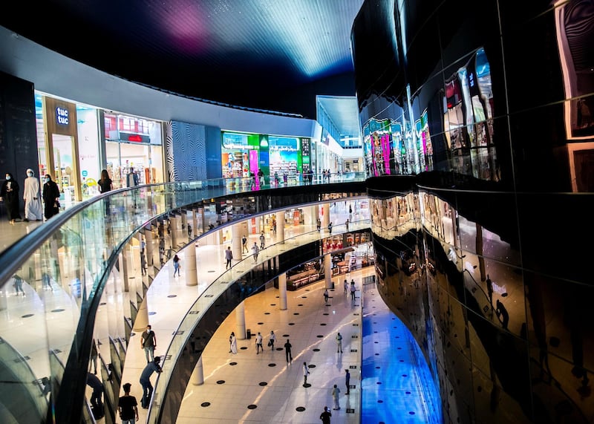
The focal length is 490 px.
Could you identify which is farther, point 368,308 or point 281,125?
point 281,125

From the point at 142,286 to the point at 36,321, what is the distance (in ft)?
29.2

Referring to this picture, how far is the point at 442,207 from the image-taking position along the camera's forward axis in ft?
23.0

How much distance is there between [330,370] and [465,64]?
16623 millimetres

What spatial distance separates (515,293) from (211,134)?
27.4 m

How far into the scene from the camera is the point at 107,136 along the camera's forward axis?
65.5 feet

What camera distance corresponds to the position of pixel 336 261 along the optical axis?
4247 centimetres

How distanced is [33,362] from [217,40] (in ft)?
87.3

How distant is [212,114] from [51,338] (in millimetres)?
28605

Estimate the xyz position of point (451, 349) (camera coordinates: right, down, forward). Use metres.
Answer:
(2.24, 2.00, 7.07)

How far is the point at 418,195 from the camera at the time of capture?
983cm

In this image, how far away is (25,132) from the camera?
13.3m

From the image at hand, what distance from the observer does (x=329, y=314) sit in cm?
2884

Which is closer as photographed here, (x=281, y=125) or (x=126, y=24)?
(x=126, y=24)

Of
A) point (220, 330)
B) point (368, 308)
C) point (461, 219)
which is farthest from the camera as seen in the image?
point (368, 308)

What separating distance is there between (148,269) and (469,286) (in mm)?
8212

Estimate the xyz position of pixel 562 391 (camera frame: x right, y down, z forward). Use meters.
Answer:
(2.41, 1.63, 4.42)

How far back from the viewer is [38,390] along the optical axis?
231 cm

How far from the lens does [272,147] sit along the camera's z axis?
40.0 meters

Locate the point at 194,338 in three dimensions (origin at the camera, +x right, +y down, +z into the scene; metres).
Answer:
(-3.07, 3.79, 14.49)

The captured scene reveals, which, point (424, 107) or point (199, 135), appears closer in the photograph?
point (424, 107)

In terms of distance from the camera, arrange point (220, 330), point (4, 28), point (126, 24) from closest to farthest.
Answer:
point (4, 28), point (126, 24), point (220, 330)

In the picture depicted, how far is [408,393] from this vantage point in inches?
740
